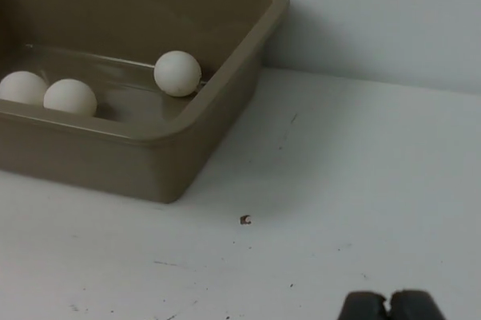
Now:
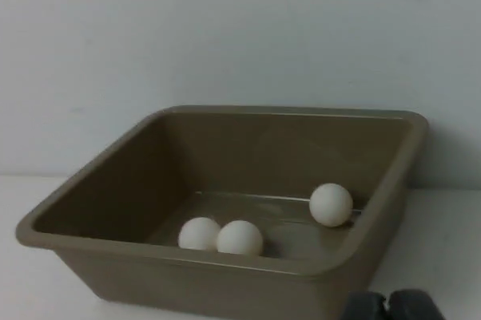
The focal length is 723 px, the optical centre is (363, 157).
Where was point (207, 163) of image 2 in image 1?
[41, 14]
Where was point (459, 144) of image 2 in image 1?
[317, 27]
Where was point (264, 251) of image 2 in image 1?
[96, 113]
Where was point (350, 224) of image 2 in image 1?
[194, 94]
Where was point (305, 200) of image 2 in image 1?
[150, 66]
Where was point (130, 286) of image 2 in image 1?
out of view
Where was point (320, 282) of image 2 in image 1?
[155, 150]
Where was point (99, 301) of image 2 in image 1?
out of view
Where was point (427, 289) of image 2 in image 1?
[268, 167]
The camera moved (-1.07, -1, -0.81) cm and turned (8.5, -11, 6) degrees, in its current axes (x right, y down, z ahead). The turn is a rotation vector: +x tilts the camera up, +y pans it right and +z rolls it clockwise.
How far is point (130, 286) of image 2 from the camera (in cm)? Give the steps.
In image 1: out of view, so can't triangulate
Depth: about 60.3 cm
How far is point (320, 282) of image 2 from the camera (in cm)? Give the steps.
In image 1: (155, 150)
Lens distortion: small
With the camera's turn undone = (155, 150) rotated by (-8.5, 11, -6) degrees = (304, 271)
Parallax in x = 304 - 320 = -16 px
Pixels from centre = 304 - 363 = -59 px
Depth = (focal length * move right - pixels from centre * move ahead) / parallax = (723 * (-1.07) - (-59) * (-0.81)) / (-16) = (-773.61 - 47.79) / (-16) = -821.4 / (-16) = 51.3 cm
